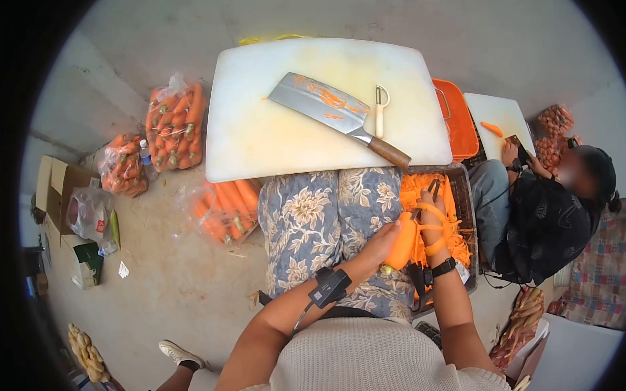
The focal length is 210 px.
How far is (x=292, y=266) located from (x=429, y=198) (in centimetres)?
30.8

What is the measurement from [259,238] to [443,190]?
745 millimetres

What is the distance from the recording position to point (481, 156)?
711 mm

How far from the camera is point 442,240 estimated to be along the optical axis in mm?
338

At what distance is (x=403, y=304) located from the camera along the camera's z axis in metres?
0.368

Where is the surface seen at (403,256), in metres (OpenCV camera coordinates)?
(0.167, 0.113, 0.347)

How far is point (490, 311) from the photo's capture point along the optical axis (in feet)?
2.699

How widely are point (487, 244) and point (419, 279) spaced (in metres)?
0.553

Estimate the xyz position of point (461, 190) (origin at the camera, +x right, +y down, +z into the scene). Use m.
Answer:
(0.537, -0.026, 0.611)

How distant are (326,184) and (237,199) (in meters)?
0.349

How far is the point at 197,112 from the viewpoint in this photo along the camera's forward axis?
66.1 cm

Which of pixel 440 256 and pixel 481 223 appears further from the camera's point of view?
pixel 481 223

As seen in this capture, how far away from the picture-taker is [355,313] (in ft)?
1.085

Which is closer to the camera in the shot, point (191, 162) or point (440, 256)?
point (440, 256)

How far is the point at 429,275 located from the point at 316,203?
272 mm

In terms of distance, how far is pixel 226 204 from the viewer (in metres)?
0.655

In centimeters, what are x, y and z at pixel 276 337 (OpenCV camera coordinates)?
(-6.4, 22.4, 27.0)

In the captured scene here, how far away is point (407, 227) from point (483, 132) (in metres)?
0.668

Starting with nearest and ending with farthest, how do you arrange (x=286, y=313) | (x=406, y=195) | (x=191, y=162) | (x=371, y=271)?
(x=286, y=313), (x=371, y=271), (x=406, y=195), (x=191, y=162)

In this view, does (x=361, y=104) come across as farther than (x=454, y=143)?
No

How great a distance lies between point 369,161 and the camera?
40.6 centimetres

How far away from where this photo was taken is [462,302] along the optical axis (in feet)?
0.896

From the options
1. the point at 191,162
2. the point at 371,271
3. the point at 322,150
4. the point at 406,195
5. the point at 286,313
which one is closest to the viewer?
the point at 286,313
